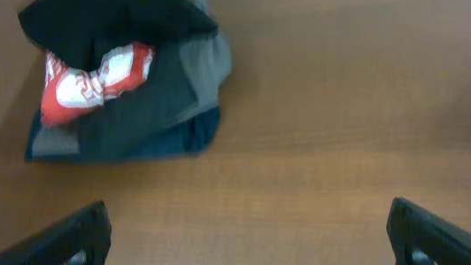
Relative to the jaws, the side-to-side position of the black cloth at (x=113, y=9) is 6.0 inches to the left.
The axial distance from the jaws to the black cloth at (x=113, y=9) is 10.4 inches.
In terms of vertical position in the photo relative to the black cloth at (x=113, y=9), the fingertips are further down.
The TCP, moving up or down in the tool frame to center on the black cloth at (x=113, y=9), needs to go 1.4 inches up.
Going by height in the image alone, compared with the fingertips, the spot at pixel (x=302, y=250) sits lower.
